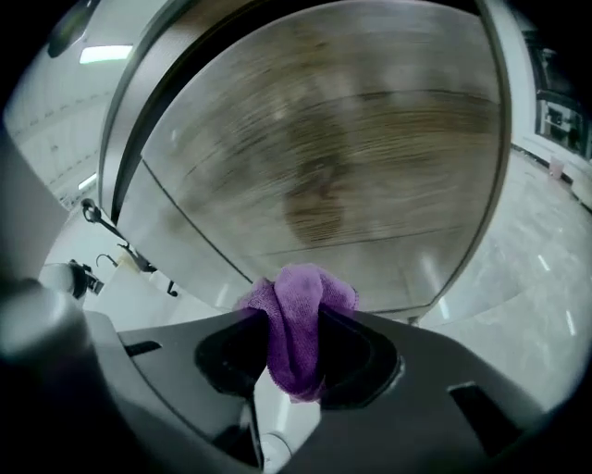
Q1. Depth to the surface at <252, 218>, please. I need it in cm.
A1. 14.1 cm.

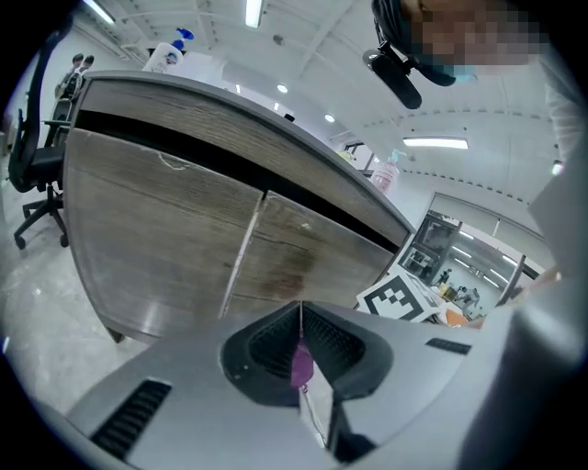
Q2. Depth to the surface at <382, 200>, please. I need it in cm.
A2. 23.1 cm.

